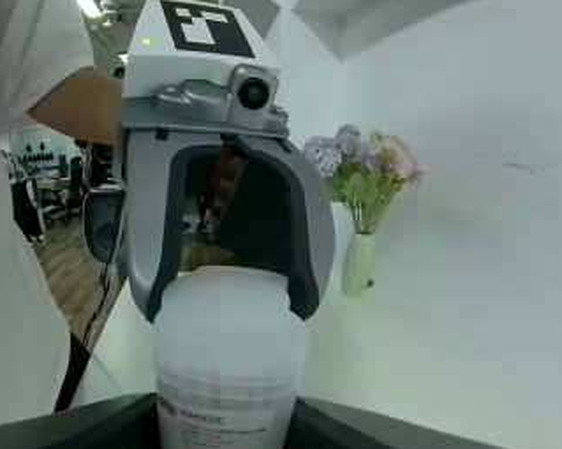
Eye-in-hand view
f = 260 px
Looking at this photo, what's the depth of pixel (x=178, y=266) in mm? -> ~88 millimetres.
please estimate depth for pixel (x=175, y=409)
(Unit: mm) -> ~64 millimetres.
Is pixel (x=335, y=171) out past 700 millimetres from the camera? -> No.
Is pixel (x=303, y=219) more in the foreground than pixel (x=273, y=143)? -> Yes.
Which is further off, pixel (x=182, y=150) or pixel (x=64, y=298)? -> Pixel (x=64, y=298).
